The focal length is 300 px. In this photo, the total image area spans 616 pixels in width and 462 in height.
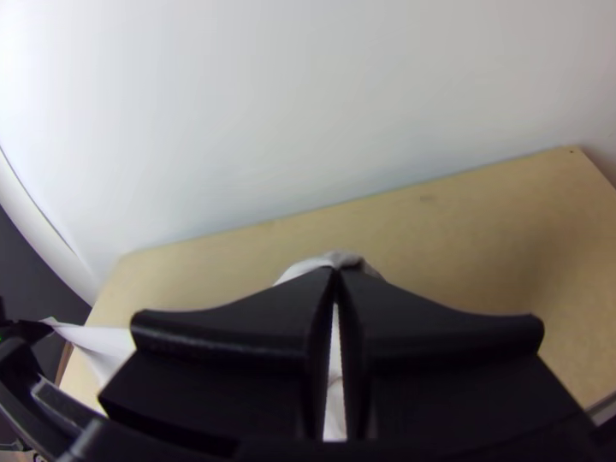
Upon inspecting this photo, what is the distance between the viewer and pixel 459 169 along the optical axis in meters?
0.48

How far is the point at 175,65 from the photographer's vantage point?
16.08 inches

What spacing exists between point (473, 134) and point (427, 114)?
9.7 centimetres

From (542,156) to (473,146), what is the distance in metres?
0.13

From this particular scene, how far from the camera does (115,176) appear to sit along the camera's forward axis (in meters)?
0.60

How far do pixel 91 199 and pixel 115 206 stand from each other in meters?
0.10

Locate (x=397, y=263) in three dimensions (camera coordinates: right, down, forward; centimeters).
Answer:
(12.0, 4.7, 38.7)

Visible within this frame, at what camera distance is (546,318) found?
0.23 meters

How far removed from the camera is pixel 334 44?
0.37m

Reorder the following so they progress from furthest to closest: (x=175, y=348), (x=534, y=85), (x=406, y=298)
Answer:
(x=534, y=85), (x=406, y=298), (x=175, y=348)

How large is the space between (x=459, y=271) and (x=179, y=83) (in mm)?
528

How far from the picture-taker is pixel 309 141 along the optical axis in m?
0.49

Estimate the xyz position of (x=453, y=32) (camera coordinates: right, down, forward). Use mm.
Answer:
(213, -290, 322)

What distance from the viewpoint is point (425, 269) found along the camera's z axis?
1.172ft

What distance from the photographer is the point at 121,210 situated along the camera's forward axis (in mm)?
680

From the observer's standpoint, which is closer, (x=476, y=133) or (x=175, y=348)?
(x=175, y=348)

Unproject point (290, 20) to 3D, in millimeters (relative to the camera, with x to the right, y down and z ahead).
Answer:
(-33, -304, 348)

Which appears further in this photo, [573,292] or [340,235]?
[340,235]

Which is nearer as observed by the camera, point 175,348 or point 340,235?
point 175,348

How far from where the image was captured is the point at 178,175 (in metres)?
0.58

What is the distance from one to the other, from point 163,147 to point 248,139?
0.19 metres

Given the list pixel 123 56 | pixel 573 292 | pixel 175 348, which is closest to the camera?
pixel 175 348

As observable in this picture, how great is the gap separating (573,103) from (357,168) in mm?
458
